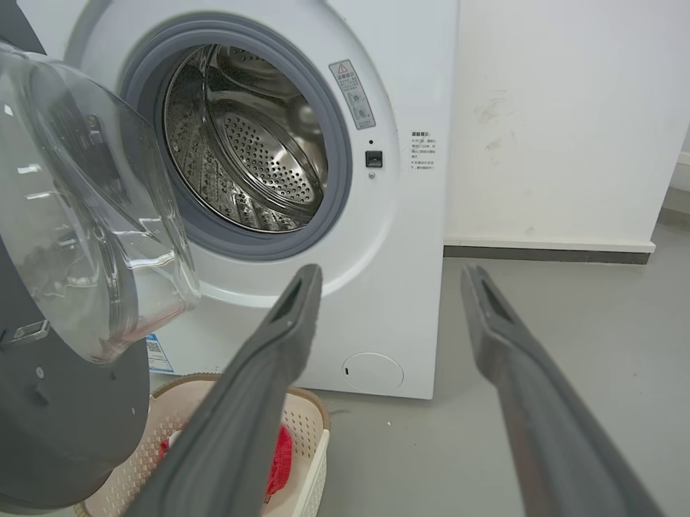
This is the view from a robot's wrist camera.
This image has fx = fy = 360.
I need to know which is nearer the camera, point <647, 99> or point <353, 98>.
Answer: point <353, 98>
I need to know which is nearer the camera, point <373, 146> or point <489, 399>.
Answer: point <373, 146>
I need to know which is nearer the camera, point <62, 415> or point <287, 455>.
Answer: point <62, 415>
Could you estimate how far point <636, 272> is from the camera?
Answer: 99.5 centimeters
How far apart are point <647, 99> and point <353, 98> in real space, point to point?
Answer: 88.2 centimeters
